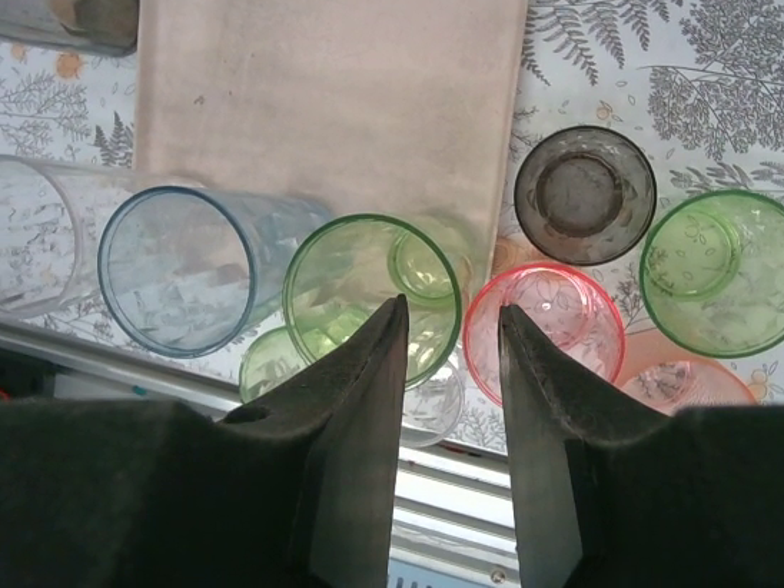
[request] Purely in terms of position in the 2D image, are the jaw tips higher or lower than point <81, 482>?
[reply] higher
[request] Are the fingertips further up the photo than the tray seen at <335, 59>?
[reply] no
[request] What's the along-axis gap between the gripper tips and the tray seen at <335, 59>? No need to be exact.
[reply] 261 millimetres
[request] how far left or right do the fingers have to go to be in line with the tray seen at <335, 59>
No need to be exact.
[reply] left 84 millimetres
